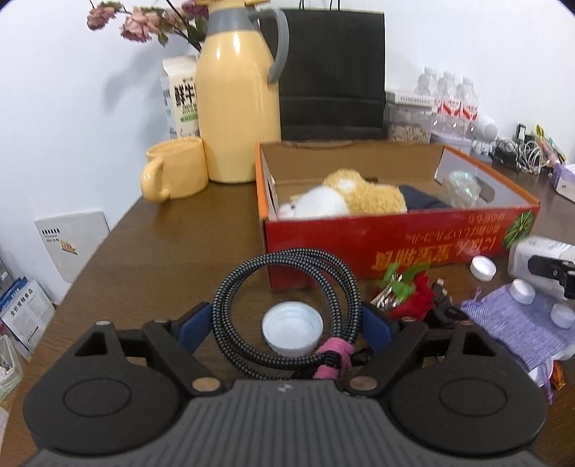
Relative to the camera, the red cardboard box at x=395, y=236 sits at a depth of 8 inches.
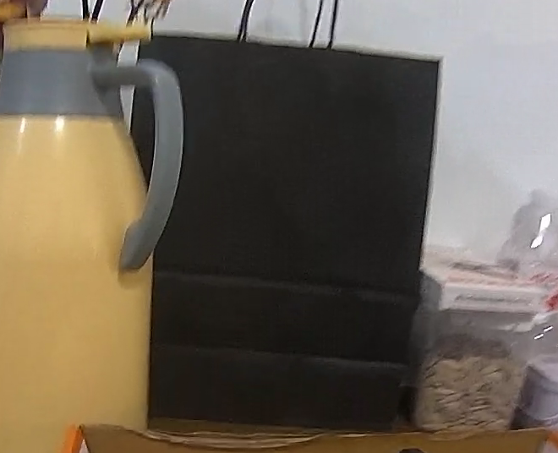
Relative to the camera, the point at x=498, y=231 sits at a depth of 26 inches.
